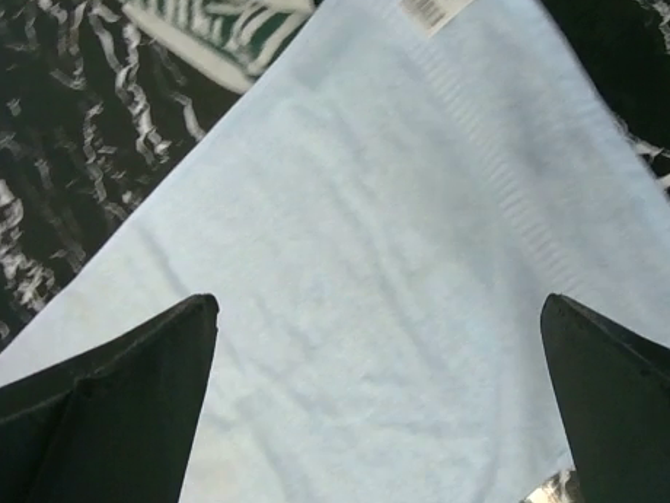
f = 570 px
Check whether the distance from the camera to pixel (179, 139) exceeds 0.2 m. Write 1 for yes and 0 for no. 1
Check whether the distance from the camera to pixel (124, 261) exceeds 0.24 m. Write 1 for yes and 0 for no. 1
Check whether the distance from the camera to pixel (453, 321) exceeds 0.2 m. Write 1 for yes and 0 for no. 1
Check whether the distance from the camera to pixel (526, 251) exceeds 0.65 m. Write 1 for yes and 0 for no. 0
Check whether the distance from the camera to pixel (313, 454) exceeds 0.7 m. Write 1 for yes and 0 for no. 0
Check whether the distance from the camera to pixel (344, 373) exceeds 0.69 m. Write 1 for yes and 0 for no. 0
